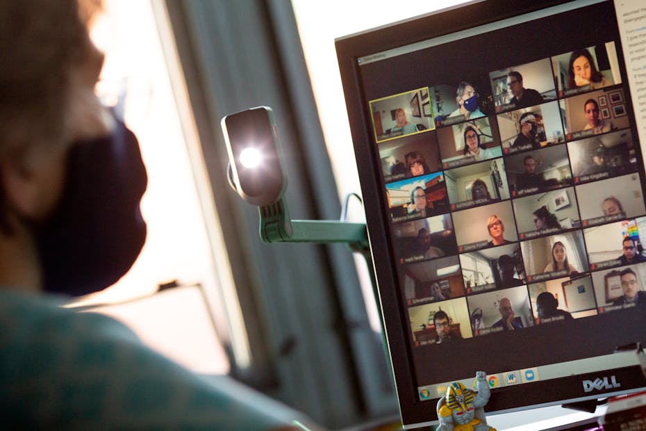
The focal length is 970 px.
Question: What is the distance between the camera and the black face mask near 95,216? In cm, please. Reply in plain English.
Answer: About 76.0 centimetres from the camera.

